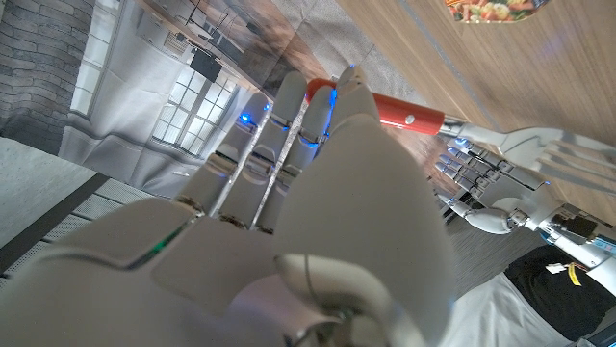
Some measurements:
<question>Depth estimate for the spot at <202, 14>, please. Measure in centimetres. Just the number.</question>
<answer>55</answer>
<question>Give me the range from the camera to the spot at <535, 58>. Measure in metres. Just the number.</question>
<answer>0.29</answer>
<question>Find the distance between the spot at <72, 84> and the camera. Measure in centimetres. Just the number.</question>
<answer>60</answer>
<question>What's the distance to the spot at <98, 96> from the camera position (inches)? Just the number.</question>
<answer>24</answer>
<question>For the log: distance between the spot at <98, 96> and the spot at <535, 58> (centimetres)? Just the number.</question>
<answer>97</answer>
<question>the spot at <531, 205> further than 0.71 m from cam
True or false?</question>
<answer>false</answer>
